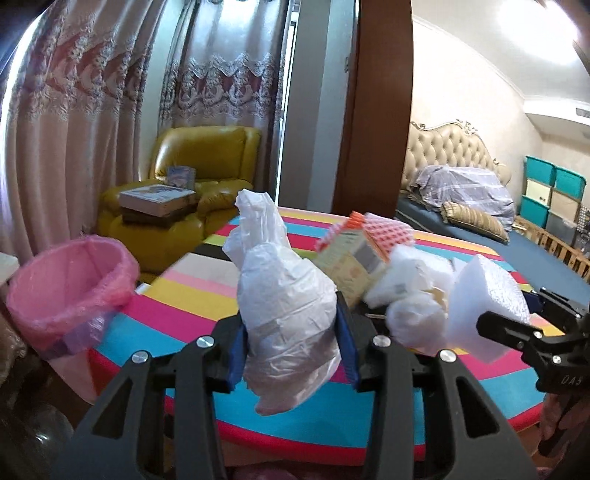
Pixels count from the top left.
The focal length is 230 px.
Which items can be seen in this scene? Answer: The scene contains curtains, an armchair, a bed, storage bins, a waste bin, white plastic bags, a small box and a table with a striped cloth, along with black grippers.
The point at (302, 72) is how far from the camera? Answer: 132.0 cm.
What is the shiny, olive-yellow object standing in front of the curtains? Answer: It is an upholstered armchair.
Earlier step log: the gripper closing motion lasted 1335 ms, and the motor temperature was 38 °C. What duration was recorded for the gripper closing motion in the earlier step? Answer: The gripper closing motion was recorded as lasting 1335 ms.
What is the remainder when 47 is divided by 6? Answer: The remainder is 5.
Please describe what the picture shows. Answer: The picture shows black grippers at a table with a colourful striped cloth, one of them holding a white plastic bag, in a home with an armchair and a bed in the background.
